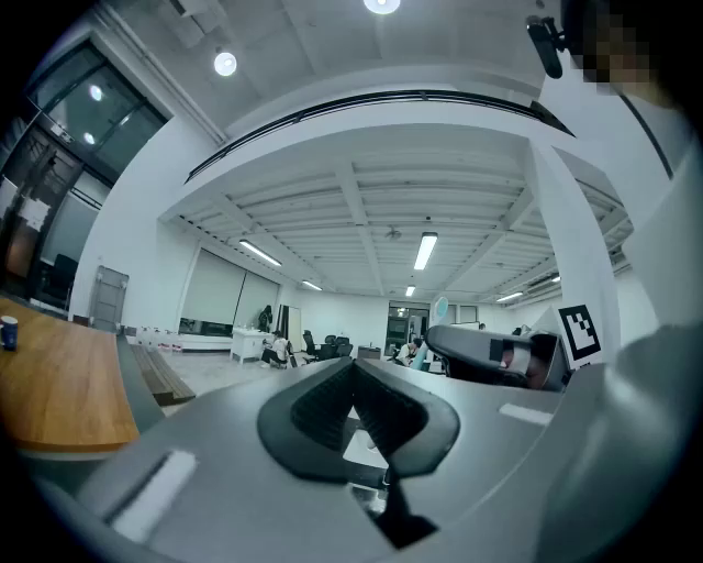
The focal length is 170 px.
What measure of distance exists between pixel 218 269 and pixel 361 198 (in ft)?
14.103

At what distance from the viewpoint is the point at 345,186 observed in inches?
59.33

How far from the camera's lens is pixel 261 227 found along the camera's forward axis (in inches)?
107.65

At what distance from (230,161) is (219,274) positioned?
3596 mm

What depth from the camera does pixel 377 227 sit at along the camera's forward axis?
2115mm

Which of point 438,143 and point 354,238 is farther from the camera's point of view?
point 354,238

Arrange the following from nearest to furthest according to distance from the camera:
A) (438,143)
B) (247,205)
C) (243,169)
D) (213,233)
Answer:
(438,143), (243,169), (247,205), (213,233)

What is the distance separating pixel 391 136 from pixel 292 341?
6.471 m

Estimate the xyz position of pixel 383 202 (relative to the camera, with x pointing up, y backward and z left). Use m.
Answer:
(0.935, -1.908, -0.415)

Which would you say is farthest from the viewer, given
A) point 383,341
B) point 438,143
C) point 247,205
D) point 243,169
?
point 383,341

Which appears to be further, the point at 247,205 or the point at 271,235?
the point at 271,235

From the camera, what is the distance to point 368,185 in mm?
1692

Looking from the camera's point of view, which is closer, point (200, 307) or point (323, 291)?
point (200, 307)

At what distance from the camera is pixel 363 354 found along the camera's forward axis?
17.126ft

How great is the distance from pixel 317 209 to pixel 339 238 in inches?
30.74

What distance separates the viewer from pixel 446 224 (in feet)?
6.678

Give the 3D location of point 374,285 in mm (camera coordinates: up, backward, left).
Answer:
(-216, -5450, -795)

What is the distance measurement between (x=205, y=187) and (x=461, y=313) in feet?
21.846

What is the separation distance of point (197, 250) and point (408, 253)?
15.647 ft

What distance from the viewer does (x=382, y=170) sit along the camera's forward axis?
148.1cm

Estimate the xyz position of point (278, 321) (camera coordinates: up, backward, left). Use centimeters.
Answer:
(-158.5, -574.5, 264.7)

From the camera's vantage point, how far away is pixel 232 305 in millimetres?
4339

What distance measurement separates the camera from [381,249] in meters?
3.008
